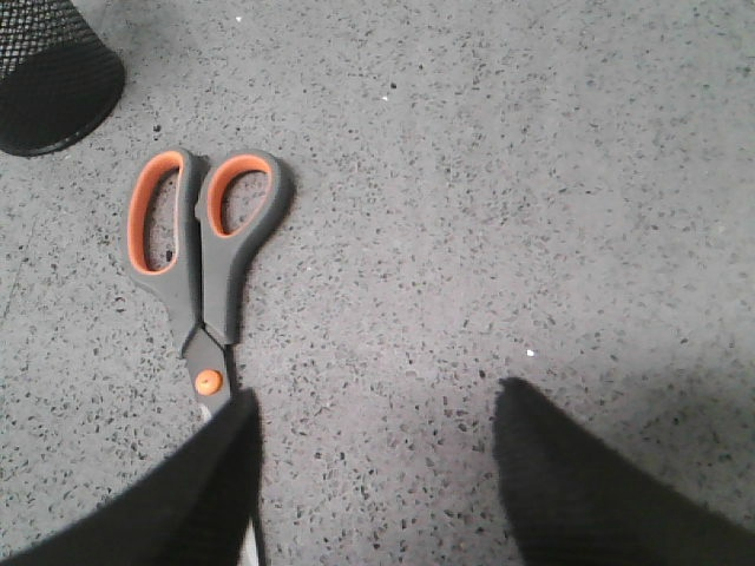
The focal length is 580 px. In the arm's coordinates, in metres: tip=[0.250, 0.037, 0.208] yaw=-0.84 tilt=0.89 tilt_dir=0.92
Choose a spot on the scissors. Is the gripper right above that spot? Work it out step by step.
Scissors: pixel (201, 285)
Spot straight below the gripper: (450, 494)
Gap right in the image ~ -0.098 m
Gap up in the image ~ 0.087 m
Image right, in the arm's axes = (cos(yaw), sin(yaw)) = (cos(-0.84), sin(-0.84)) = (0.667, -0.745)
Image up, in the arm's axes = (-sin(yaw), cos(yaw)) = (0.745, 0.667)
Move = gap right * image right + gap up * image up = -0.098 * (0.667, -0.745) + 0.087 * (0.745, 0.667) = (-0.001, 0.131) m
New position = tip + move = (0.250, 0.037) + (-0.001, 0.131) = (0.249, 0.168) m
Distance to move = sqrt((-0.001)**2 + 0.131**2) = 0.131 m
Lined up (within 0.02 m)? 0.131 >= 0.02, so no
